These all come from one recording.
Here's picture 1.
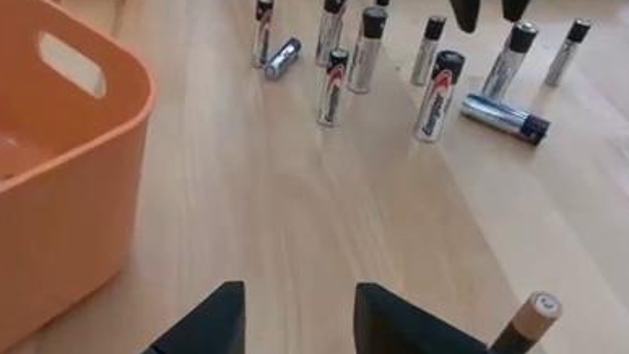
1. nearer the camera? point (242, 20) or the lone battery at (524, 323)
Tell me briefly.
The lone battery at (524, 323) is in front.
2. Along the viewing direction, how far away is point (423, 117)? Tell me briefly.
30.4 centimetres, roughly.
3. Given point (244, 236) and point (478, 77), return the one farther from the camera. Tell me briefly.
Point (478, 77) is further away.
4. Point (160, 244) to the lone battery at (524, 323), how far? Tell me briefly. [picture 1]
My estimate is 14.1 centimetres.
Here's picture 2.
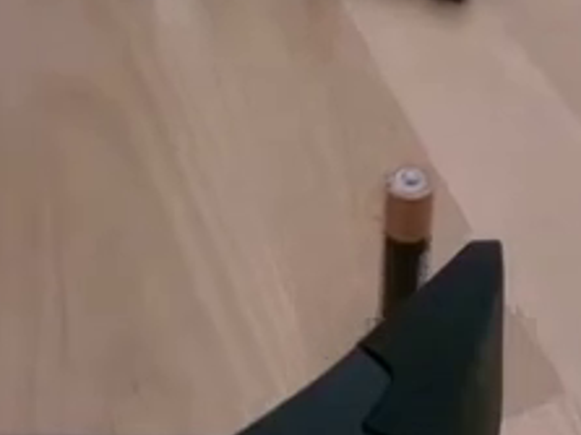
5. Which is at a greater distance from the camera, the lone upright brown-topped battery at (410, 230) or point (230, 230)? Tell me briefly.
Point (230, 230) is the farther one.
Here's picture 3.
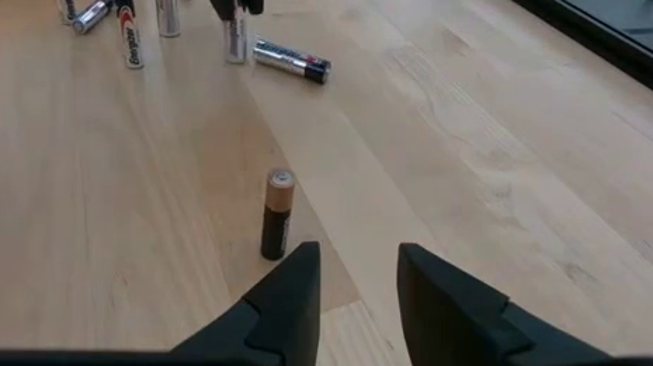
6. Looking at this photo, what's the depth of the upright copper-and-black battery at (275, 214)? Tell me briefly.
It's about 16.7 centimetres away.
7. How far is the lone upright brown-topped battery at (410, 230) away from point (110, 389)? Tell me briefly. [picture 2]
My estimate is 6.9 centimetres.
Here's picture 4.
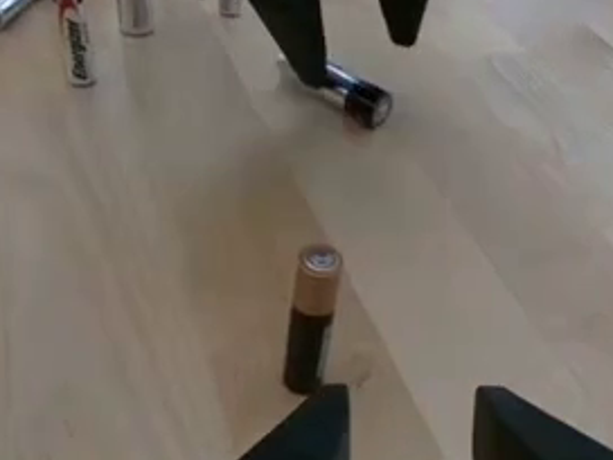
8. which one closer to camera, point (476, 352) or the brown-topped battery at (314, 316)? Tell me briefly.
The closer one is the brown-topped battery at (314, 316).
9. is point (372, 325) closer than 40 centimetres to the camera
Yes
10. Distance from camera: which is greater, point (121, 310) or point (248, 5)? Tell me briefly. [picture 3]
It would be point (248, 5).
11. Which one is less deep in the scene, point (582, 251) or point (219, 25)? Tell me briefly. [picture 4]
Closer: point (582, 251)
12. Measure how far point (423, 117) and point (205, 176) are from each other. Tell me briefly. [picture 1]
~12.7 centimetres
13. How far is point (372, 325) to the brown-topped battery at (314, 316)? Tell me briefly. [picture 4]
Estimated: 4.2 centimetres.
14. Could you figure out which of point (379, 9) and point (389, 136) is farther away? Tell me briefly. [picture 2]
Farther: point (379, 9)
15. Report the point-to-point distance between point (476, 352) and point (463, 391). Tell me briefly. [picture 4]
The distance is about 1.4 centimetres.
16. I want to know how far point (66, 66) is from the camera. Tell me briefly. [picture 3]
Point (66, 66) sits about 26.3 centimetres away.
